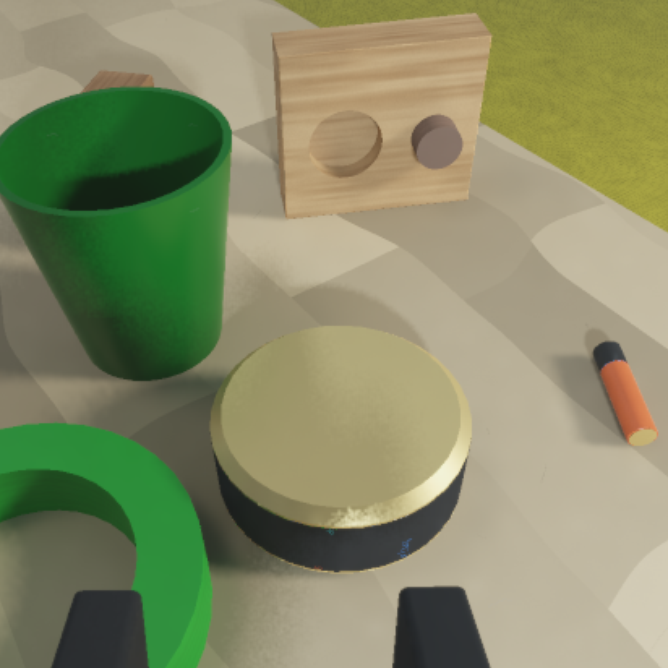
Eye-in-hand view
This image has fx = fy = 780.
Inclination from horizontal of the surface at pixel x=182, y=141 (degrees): 81
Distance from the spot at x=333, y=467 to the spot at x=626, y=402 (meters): 0.12
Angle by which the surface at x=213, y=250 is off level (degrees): 81
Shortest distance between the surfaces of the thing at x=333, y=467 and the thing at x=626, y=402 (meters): 0.06
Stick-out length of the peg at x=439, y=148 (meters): 0.01
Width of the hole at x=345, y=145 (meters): 0.03
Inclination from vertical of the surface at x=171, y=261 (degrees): 8
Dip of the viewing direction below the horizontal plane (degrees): 44
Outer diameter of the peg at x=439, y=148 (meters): 0.02
